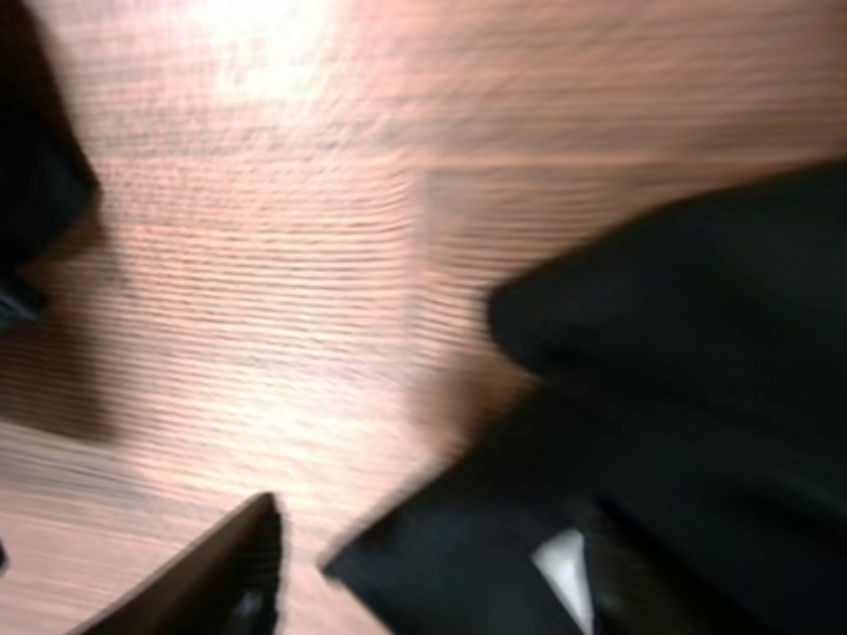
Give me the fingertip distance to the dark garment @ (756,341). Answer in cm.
6.7 cm
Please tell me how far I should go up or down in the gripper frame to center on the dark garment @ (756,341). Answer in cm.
up: 2.3 cm
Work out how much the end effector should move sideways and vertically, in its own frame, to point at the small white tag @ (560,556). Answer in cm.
right: 3.1 cm, down: 4.0 cm
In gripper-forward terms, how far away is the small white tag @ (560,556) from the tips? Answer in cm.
2.8 cm
